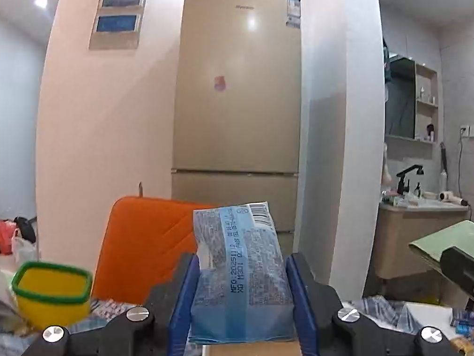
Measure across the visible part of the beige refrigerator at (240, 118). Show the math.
Physical size ≈ 51.5 cm
Endpoints: (173, 116), (300, 120)
Apparent size = √((300 − 173)² + (120 − 116)²) = 127 px
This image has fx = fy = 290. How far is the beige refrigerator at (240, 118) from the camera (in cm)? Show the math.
Distance from the camera = focal length × physical size ÷ apparent size = 290 × 51.5 ÷ 127 = 117.6 cm
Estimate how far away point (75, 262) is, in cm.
157.4
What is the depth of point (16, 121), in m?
2.518
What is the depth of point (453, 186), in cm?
175.7
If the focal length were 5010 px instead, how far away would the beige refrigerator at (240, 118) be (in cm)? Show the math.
Distance from the camera = focal length × physical size ÷ apparent size = 5010 × 51.5 ÷ 127 = 2031.6 cm
